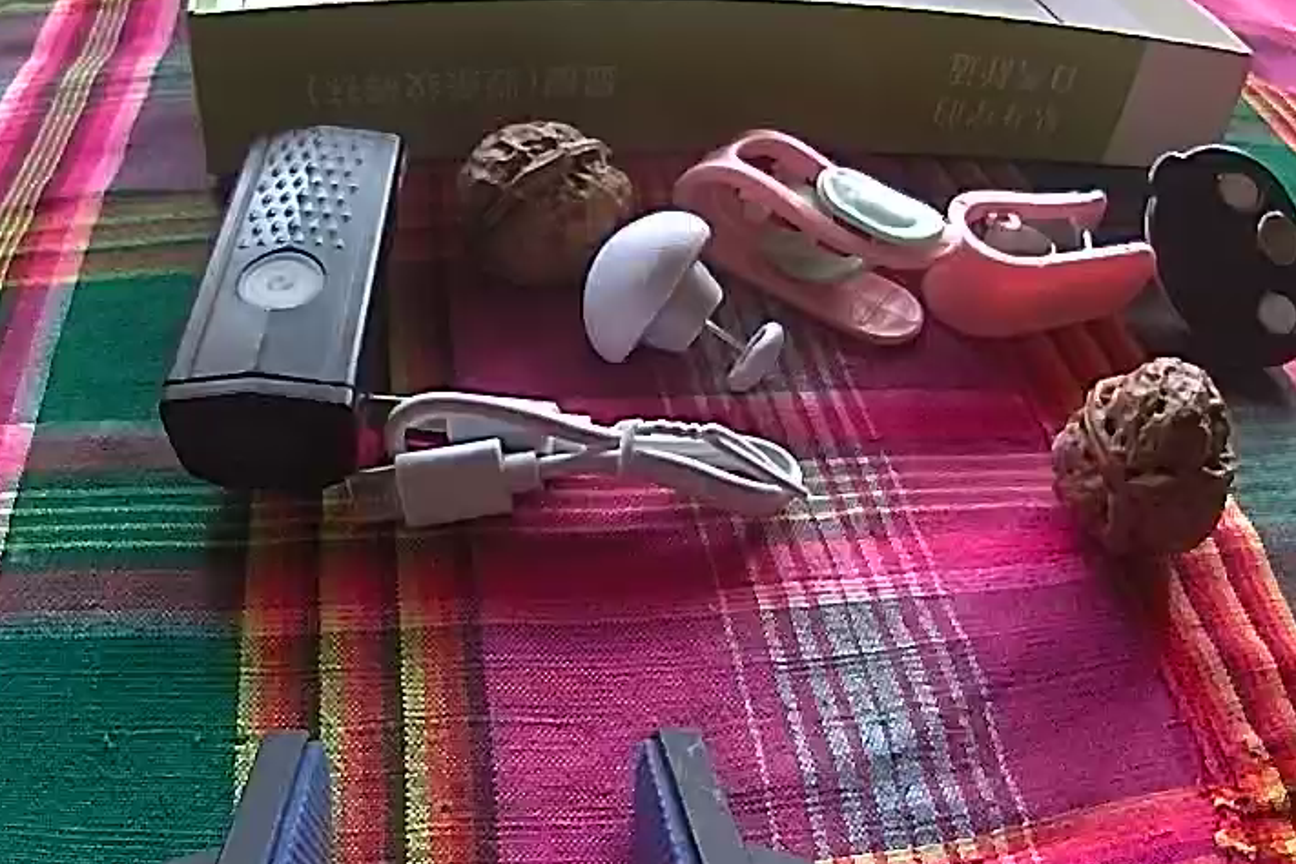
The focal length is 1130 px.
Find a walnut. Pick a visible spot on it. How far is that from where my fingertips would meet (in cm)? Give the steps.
Where the fingertips would meet: pixel (480, 771), depth ≈ 13.1 cm
Walnut: pixel (544, 199), depth ≈ 17.6 cm
Forward = object depth − fingertip depth = 17.6 − 13.1 = 4.5 cm
Right of the fingertips ≈ 1.0 cm
Down from the fingertips ≈ -7.9 cm
Straight-line distance = √(forward² + right² + down²) = √(4.5² + 1.0² + (-7.9)²) = 9.1 cm
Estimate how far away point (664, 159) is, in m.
0.219
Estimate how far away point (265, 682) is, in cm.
13.8
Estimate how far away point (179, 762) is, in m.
0.130
